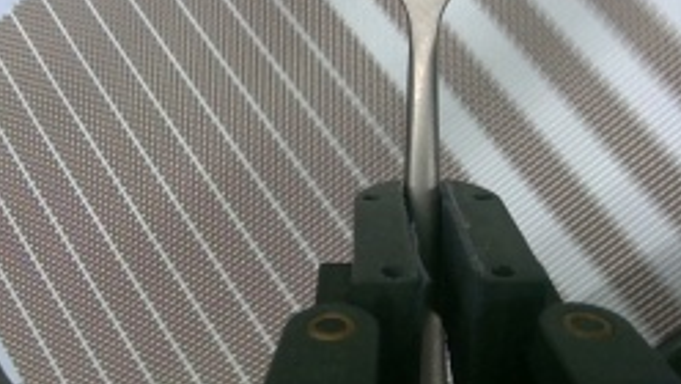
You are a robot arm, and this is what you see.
Give the depth of the slim metal fork near (x=426, y=67) relative to the camera. A rough figure will do. Don't use digits.
Nine centimetres.
Looking at this photo, what's the depth of the spot at pixel (x=212, y=270)? A rough figure will do. Don't use digits.
Nineteen centimetres.
How far into the scene is the striped mat near (x=135, y=176), counting from the camera? A rough figure will do. Don't use digits.
Twenty centimetres.
How far from the camera would you say the spot at pixel (x=643, y=9) is? A rough figure will do. Don't use digits.
Sixteen centimetres.
Quick one: depth of the spot at pixel (x=234, y=146)? A rough figure will do. Don't use digits.
Nineteen centimetres.
Calculate the distance from the striped mat near (x=135, y=176) to the spot at pixel (x=638, y=379). A rough figure will do. Don't use digits.
Seventeen centimetres.
What's the range from the camera to the spot at pixel (x=212, y=223)? A rough figure will do. Don't use digits.
Nineteen centimetres.
Find the depth of the spot at pixel (x=608, y=39). A rough figure will do. Don't use digits.
Sixteen centimetres.
